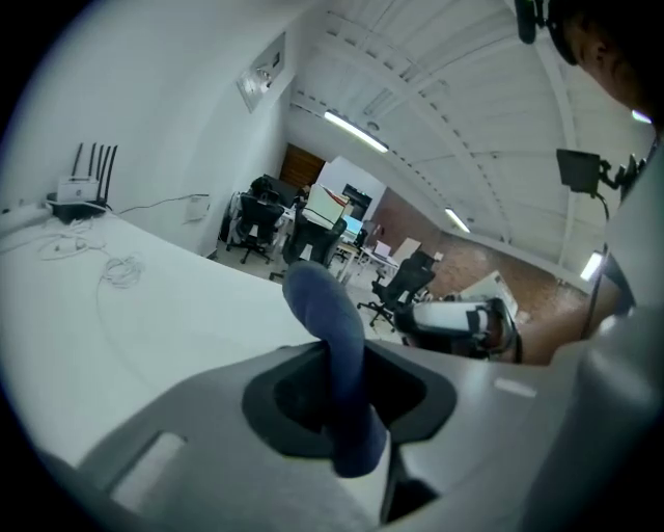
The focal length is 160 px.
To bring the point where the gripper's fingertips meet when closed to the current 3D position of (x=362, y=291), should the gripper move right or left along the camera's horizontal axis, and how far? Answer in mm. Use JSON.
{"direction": "right", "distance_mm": 435}

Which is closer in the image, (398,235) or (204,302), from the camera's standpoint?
(204,302)

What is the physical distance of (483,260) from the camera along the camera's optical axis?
134.00 inches

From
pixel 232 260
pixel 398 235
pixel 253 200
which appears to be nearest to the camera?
pixel 253 200

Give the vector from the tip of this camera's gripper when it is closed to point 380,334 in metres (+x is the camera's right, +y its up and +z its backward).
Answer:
(0.519, -0.827, -1.744)

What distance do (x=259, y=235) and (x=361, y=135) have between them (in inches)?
85.08

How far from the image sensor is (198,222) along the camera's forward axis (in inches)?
40.06

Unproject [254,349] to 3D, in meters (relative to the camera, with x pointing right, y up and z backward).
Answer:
(-0.149, -0.152, -0.240)

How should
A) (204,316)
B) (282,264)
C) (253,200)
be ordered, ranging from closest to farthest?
(204,316) → (253,200) → (282,264)

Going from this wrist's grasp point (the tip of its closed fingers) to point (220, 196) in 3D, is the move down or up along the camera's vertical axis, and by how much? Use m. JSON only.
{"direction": "up", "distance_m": 0.701}

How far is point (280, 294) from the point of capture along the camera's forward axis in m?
0.432

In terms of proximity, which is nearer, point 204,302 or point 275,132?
point 204,302

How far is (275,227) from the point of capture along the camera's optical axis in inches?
73.33

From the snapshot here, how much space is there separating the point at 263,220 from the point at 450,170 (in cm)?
329.9

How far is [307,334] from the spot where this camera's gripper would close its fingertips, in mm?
268

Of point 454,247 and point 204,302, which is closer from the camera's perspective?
point 204,302

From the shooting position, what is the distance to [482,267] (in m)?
3.385

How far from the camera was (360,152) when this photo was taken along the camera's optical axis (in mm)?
3058

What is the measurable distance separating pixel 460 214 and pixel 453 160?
2.268 m

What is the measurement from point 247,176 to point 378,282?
8.457ft

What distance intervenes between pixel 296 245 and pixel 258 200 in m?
0.636

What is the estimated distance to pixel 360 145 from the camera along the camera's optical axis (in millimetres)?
2933

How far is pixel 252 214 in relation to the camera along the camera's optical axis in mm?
1594

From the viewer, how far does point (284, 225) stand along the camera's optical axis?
2154 millimetres

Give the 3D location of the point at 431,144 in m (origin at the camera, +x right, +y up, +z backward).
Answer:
(1.529, 1.979, -2.001)

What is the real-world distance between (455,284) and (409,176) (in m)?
3.275

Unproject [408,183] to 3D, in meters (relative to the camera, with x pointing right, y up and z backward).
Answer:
(1.754, 2.044, -3.514)
